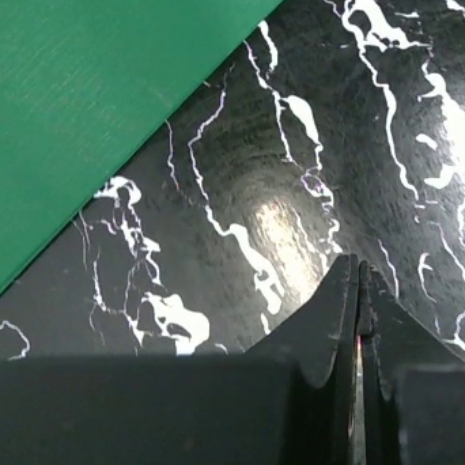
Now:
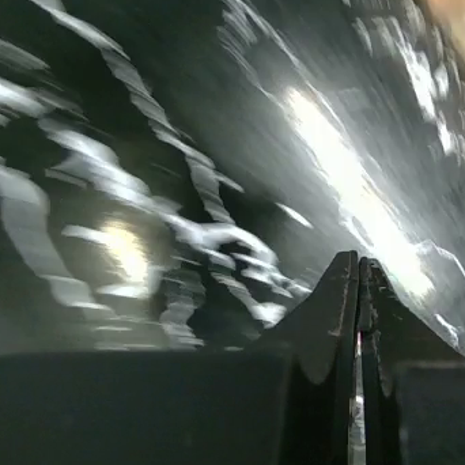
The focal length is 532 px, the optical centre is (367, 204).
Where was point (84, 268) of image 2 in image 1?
[415, 161]
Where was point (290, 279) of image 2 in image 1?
out of view
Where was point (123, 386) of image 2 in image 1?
on the gripper
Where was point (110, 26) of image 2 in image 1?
out of view
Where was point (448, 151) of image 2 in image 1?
out of view
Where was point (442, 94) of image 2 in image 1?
out of view
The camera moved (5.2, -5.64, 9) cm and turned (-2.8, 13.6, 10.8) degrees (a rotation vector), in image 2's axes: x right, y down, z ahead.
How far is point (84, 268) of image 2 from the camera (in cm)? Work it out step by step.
In image 1: (415, 161)
Lens distortion: small
Without the rotation = (415, 161) rotated by (2.8, -13.6, -10.8) degrees = (277, 138)
Disparity in x = 277 − 84 = 193 px
Pixels from centre = 277 − 367 = -90 px
Depth = (focal length × move right − pixels from centre × move ahead) ÷ disparity = (532 × 5.2 − (-90) × 9) ÷ 193 = (2766.4 − (-810)) ÷ 193 = 3576.4 ÷ 193 = 18.5 cm
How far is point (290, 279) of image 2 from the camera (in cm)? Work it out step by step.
In image 1: out of view, so can't triangulate
Estimated depth ≈ 20.6 cm
